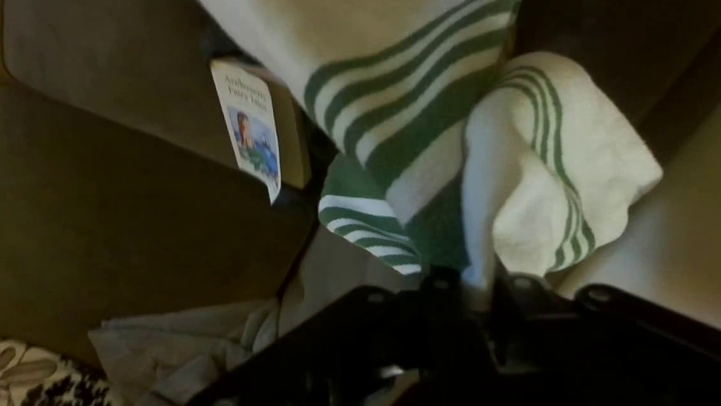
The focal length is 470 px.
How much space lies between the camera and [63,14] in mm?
677

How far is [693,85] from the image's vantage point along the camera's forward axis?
466mm

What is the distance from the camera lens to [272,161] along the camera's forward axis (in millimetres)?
699

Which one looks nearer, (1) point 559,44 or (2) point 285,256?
(1) point 559,44

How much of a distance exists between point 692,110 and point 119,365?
1054 mm

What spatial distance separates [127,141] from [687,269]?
802 millimetres

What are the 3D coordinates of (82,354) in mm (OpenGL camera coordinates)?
(-573, -312, -979)

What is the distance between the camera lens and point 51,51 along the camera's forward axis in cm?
71.1

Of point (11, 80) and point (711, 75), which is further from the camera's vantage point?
point (11, 80)

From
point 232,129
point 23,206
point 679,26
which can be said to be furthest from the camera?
point 23,206

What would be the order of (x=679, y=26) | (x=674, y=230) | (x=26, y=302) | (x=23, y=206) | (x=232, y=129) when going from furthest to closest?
(x=26, y=302)
(x=23, y=206)
(x=232, y=129)
(x=674, y=230)
(x=679, y=26)

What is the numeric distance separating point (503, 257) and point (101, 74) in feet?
2.474

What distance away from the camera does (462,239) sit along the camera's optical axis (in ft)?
0.462

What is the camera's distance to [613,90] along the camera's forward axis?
477 millimetres

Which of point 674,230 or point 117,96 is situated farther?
point 117,96

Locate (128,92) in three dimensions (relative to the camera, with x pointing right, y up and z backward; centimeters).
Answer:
(-35.8, 17.1, -73.5)

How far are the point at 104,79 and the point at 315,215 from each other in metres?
0.403

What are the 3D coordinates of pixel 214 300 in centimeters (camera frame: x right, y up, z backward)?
(-29.3, -19.7, -94.7)

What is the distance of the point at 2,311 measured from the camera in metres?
0.948

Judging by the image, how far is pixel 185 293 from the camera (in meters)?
0.924

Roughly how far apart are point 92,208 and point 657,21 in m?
0.874

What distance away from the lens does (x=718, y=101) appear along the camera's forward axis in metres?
0.486

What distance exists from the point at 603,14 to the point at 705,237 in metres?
0.253
